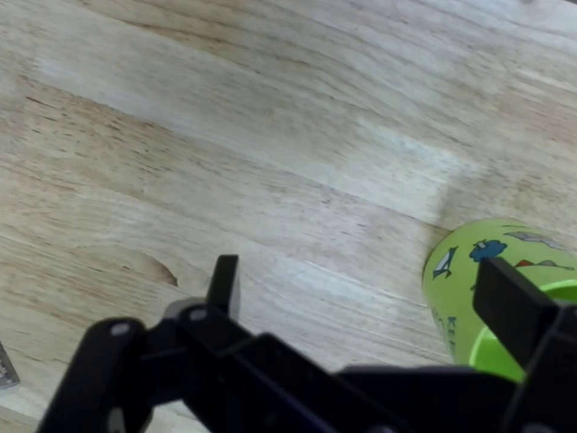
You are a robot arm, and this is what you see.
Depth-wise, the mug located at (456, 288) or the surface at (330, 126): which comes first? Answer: the mug located at (456, 288)
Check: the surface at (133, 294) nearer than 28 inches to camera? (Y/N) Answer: Y
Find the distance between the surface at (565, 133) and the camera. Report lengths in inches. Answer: about 10.2 inches
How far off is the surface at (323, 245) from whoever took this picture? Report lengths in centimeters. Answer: about 28.9 centimeters
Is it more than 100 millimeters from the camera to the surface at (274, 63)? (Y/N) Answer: Y
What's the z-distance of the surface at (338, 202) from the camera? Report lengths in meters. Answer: about 0.281 meters
